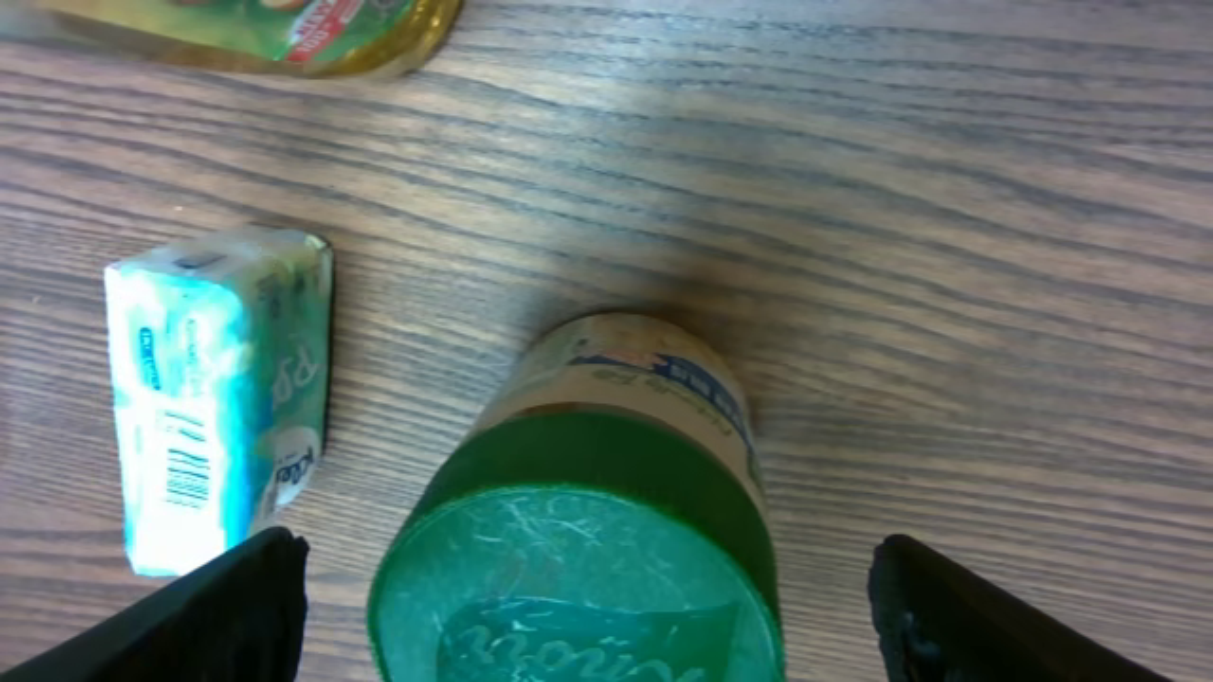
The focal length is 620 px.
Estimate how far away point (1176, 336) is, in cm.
14.5
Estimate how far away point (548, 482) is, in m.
0.086
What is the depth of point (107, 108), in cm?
16.4
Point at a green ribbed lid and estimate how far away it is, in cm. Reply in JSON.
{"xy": [579, 567], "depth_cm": 8.8}
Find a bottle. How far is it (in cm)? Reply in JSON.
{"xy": [317, 38], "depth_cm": 11.0}
